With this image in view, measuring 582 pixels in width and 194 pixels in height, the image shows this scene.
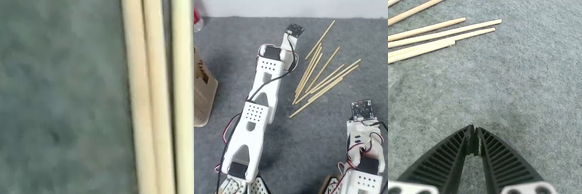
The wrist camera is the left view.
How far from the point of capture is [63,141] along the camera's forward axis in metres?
0.133

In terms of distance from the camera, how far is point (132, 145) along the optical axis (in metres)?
0.136

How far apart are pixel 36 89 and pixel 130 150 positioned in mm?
34

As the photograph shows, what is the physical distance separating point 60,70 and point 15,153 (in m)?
0.028

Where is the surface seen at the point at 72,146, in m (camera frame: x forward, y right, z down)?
(0.134, -0.007, 0.015)

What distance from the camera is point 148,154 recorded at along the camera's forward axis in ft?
0.438

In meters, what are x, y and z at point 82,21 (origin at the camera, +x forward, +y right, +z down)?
(0.130, -0.004, -0.022)

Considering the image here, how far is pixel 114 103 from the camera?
134mm

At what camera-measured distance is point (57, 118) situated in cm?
13.3

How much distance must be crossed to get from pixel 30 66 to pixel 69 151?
0.028 meters

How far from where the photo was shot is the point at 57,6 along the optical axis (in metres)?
0.129

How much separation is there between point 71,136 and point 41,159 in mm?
12

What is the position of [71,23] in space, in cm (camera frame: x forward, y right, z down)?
(13.0, -0.7, -2.1)

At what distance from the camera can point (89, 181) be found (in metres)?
0.136

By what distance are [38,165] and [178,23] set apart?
5.6 centimetres

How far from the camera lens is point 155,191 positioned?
135mm

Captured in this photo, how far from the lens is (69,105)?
0.435 feet
